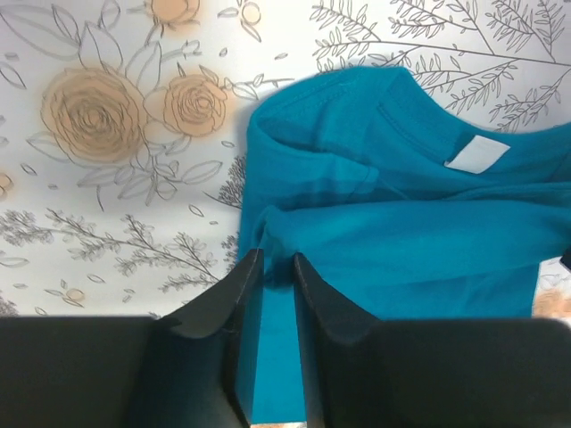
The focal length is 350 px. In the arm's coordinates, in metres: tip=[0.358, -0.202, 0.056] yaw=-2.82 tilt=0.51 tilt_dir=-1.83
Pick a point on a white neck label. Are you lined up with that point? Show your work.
White neck label: at (483, 152)
Where the gripper would land: (275, 259)
Offset right in the image ≈ 0.127 m
Offset up in the image ≈ 0.030 m
Image right, in the arm's axes = (cos(yaw), sin(yaw)) = (cos(-2.82), sin(-2.82)) = (-0.949, -0.316)
Image up, in the arm's axes = (-sin(yaw), cos(yaw)) = (0.316, -0.949)
Move = offset right · image right + offset up · image up = 0.127 · (-0.949, -0.316) + 0.030 · (0.316, -0.949) = (-0.111, -0.069) m
Target = tip + move = (0.358, -0.202) + (-0.111, -0.069) = (0.247, -0.271) m
Length of the move = √((-0.111)² + (-0.069)²) = 0.131 m
Lined up (within 0.02 m)? 0.131 ≥ 0.02, so no
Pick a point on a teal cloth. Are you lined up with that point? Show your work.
Teal cloth: at (417, 238)
Where the gripper would land: (275, 259)
Offset right in the image ≈ 0.082 m
Offset up in the image ≈ -0.009 m, after correcting for the viewing angle (in raw pixels, the point is above the landing spot)
Image right, in the arm's axes = (cos(yaw), sin(yaw)) = (cos(-2.82), sin(-2.82)) = (-0.949, -0.316)
Image up, in the arm's axes = (-sin(yaw), cos(yaw)) = (0.316, -0.949)
Move = offset right · image right + offset up · image up = 0.082 · (-0.949, -0.316) + (-0.009) · (0.316, -0.949) = (-0.081, -0.017) m
Target = tip + move = (0.358, -0.202) + (-0.081, -0.017) = (0.277, -0.219) m
Length of the move = √((-0.081)² + (-0.017)²) = 0.083 m
Lined up (within 0.02 m)? 0.083 ≥ 0.02, so no
